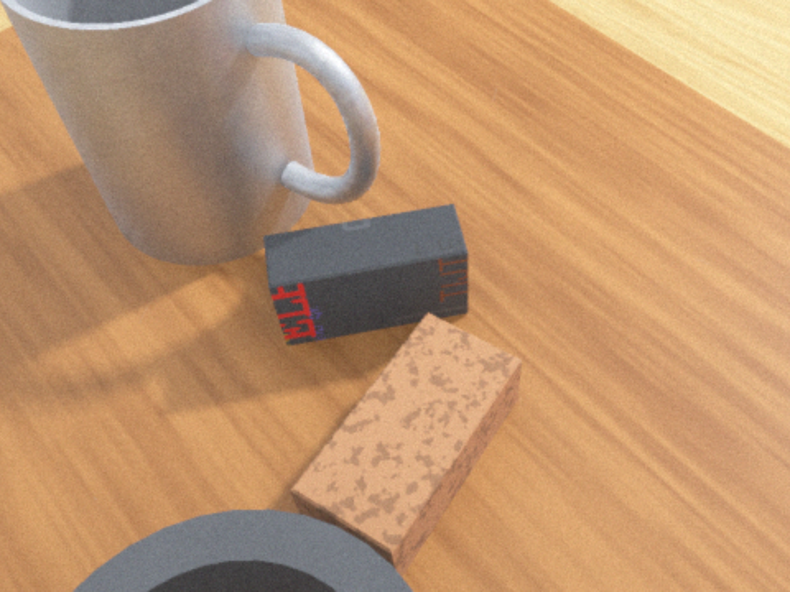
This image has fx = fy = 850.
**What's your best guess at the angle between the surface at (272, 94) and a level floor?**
Approx. 90°.

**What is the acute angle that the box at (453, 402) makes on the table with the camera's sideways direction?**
Approx. 56°.

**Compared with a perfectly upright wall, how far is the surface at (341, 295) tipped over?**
Approx. 0°.

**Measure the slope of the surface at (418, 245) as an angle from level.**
Approx. 0°.

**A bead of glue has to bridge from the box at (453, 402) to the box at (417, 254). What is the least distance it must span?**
Approx. 0.014 metres.

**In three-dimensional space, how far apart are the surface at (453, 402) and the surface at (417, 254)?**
Approx. 0.052 metres.

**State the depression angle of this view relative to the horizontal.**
Approx. 54°.

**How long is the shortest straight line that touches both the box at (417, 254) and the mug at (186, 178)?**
Approx. 0.011 metres.

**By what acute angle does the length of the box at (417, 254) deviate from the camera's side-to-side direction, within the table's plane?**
Approx. 10°.

